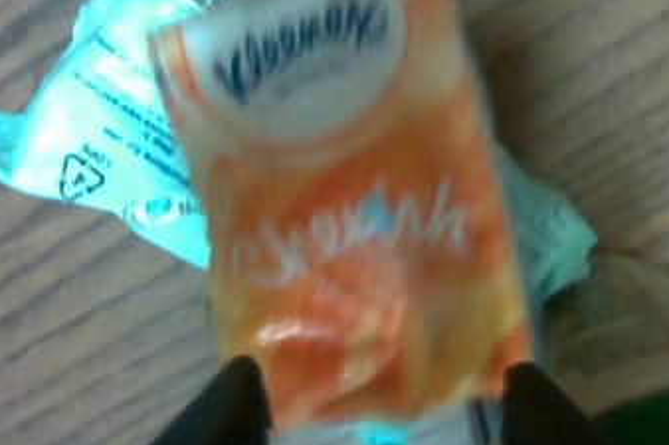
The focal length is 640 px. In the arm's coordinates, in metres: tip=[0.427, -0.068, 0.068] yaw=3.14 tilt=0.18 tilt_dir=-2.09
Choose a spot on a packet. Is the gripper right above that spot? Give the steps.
Packet: pixel (321, 91)
Going straight down, the gripper lands at: (398, 373)
Gap right in the picture ≈ -0.011 m
Gap up in the picture ≈ 0.042 m
Picture right, in the arm's axes = (cos(yaw), sin(yaw)) = (cos(3.14), sin(3.14)) = (-1.000, 0.002)
Picture up, in the arm's axes = (-sin(yaw), cos(yaw)) = (-0.002, -1.000)
Move = gap right × picture right + gap up × picture up = -0.011 × (-1.000, 0.002) + 0.042 × (-0.002, -1.000) = (0.011, -0.042) m
New position = tip + move = (0.427, -0.068) + (0.011, -0.042) = (0.438, -0.110) m
Length of the move = √(0.011² + (-0.042)²) = 0.043 m
Lined up (within 0.02 m)? 0.043 ≥ 0.02, so no
